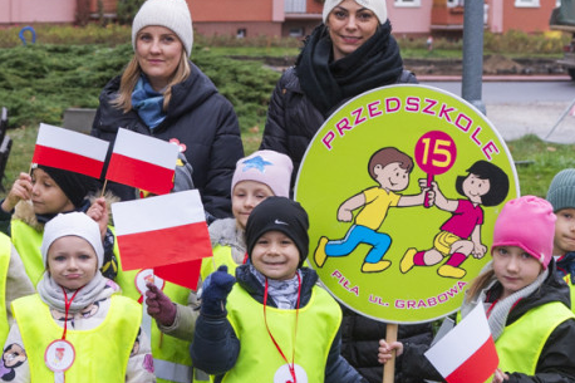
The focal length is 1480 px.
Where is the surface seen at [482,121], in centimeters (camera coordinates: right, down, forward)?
(71, -25, 547)

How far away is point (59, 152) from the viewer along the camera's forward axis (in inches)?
225

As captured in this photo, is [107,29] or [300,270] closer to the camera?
[300,270]

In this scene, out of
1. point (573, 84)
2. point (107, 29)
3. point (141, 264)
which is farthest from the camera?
point (107, 29)

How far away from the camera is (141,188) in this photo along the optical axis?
18.4 feet

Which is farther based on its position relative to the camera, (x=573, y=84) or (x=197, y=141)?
(x=573, y=84)

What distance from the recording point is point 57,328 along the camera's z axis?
5.25 metres

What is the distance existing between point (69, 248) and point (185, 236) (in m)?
0.42

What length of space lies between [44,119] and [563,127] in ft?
31.1

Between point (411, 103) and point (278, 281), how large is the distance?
2.73 ft

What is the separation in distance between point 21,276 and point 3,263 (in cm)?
10

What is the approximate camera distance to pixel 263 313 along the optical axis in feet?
17.0

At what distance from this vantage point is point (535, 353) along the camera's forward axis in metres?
5.04

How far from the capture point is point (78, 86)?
77.0 ft

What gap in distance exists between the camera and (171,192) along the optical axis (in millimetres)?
5487

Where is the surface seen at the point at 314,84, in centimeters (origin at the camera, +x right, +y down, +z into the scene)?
(11, -42, 597)

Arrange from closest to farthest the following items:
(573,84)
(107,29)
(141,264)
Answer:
(141,264) → (573,84) → (107,29)

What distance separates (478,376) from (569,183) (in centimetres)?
104

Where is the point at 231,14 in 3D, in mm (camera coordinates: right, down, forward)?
(-2242, -7045, 59614)

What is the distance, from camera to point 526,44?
2239 inches

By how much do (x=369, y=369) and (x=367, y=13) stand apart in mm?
1400

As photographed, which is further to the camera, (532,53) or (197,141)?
(532,53)

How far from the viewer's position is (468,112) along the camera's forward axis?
5.46 meters
